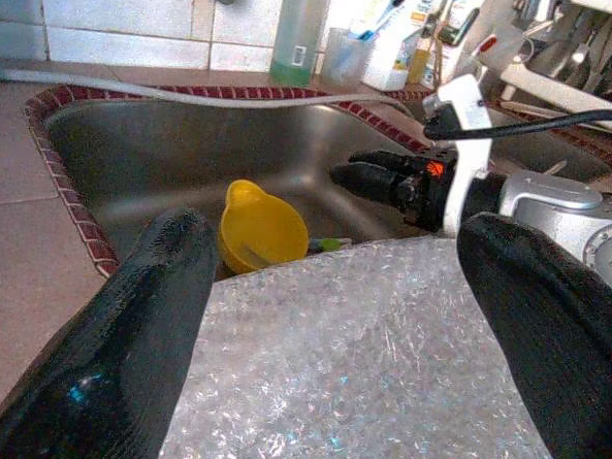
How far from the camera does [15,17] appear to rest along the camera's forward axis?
0.42m

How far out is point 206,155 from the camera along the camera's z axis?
534 mm

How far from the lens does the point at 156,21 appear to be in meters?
0.50

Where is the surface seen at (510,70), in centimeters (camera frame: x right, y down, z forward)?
(43.7, -34.0, 87.0)

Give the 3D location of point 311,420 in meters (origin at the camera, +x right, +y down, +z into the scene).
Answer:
(0.002, 0.067, 0.147)

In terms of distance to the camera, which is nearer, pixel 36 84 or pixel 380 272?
pixel 380 272

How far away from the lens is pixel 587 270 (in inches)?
2.82

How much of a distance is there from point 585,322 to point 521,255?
20 mm

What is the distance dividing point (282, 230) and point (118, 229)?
0.602ft

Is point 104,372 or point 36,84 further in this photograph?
point 36,84

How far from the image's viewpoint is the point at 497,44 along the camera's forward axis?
2.689 ft

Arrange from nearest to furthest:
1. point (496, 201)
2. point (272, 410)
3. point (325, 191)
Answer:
point (272, 410) < point (496, 201) < point (325, 191)

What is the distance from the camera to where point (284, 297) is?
0.570 feet

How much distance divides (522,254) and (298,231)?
42.6 centimetres

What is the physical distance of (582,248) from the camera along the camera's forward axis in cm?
25.7

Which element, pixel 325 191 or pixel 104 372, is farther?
pixel 325 191

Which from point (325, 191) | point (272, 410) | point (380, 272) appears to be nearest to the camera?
point (272, 410)

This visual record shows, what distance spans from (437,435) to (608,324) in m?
0.11

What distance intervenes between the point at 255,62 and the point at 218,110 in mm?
154

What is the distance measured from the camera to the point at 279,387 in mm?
152

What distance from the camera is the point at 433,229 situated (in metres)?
0.32

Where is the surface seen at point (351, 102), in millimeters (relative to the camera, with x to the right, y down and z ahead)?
(68, -192, 627)

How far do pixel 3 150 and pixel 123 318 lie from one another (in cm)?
31.6
